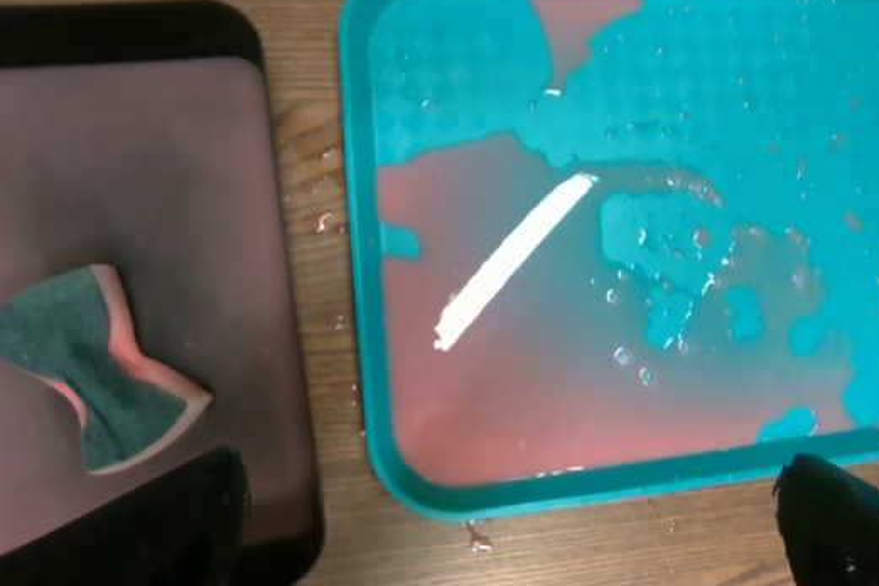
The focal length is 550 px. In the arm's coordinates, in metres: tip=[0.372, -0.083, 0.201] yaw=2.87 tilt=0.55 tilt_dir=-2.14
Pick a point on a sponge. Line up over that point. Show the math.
Sponge: at (61, 330)
Spot straight below the gripper: (445, 371)
Error right in the picture ≈ -0.171 m
Error up in the picture ≈ 0.020 m
Picture right, in the arm's axes = (cos(yaw), sin(yaw)) = (cos(2.87), sin(2.87)) = (-0.963, 0.268)
Picture up, in the arm's axes = (-sin(yaw), cos(yaw)) = (-0.268, -0.963)
Move = error right * picture right + error up * picture up = -0.171 * (-0.963, 0.268) + 0.020 * (-0.268, -0.963) = (0.159, -0.065) m
Goal = tip + move = (0.372, -0.083) + (0.159, -0.065) = (0.531, -0.148) m
Distance to move = sqrt(0.159^2 + (-0.065)^2) = 0.172 m
Lined up to begin with (within 0.02 m)? 0.172 >= 0.02, so no
